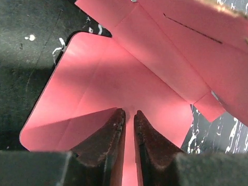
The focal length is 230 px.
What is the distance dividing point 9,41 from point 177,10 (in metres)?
0.069

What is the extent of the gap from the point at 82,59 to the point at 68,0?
1.17 inches

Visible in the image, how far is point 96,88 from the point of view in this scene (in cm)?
13.0

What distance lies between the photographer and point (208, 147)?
0.293 meters

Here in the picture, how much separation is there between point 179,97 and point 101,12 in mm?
103

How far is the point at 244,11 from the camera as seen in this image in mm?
264

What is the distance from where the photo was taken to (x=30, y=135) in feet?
0.364

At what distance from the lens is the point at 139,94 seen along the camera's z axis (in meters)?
0.156

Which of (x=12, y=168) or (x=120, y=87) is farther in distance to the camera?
(x=120, y=87)

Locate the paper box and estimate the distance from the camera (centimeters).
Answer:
(108, 80), 13.5 centimeters

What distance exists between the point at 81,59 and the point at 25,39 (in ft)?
0.097

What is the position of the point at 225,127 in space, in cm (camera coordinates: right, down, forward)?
(14.7, 5.0, 32.1)

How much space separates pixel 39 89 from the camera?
0.109 meters

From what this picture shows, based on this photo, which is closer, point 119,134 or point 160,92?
point 119,134

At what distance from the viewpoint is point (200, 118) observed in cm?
25.1

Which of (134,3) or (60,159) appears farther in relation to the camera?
(134,3)

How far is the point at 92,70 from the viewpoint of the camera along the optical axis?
12.6 cm

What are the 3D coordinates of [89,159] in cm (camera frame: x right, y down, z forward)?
(-1.1, 2.1, 7.1)
